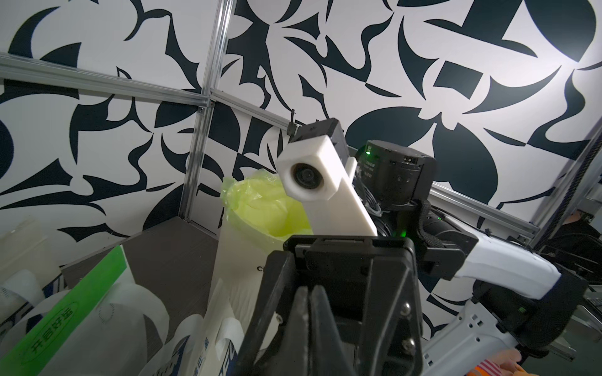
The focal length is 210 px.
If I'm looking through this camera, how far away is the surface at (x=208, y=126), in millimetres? Around 745 mm.
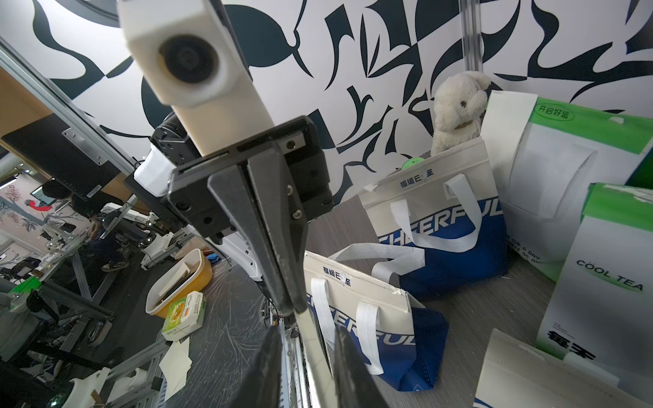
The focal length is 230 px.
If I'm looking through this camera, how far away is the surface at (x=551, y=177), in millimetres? Around 314 mm.
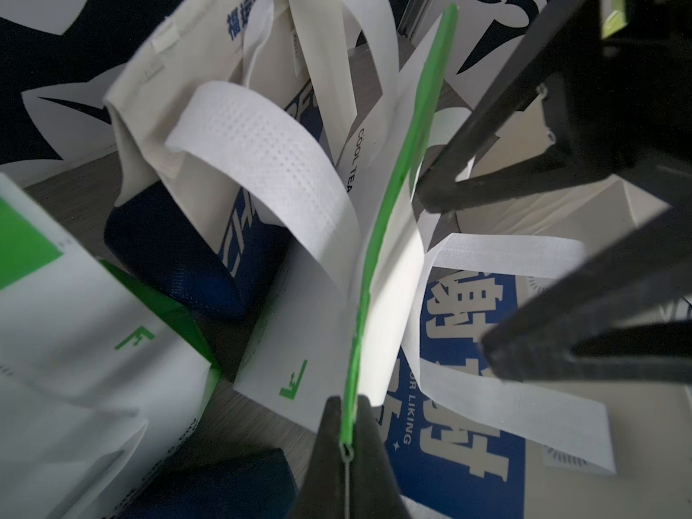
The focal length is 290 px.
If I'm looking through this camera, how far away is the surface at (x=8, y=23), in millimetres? Around 225 mm.
